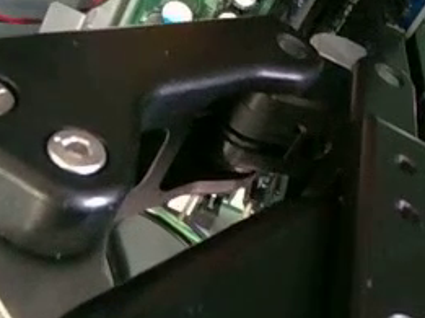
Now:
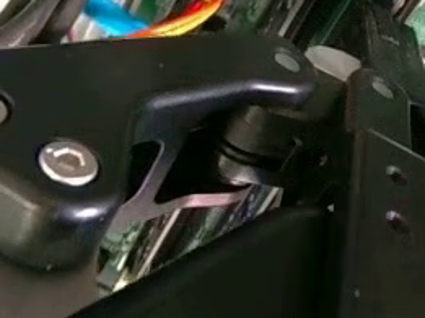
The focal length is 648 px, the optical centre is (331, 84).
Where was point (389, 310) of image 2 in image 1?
on the gripper
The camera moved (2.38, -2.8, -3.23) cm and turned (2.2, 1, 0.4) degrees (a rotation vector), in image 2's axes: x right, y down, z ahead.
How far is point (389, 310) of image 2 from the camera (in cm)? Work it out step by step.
Same point in image 1: it moves with the camera, so can't triangulate
Depth ≈ 7.0 cm
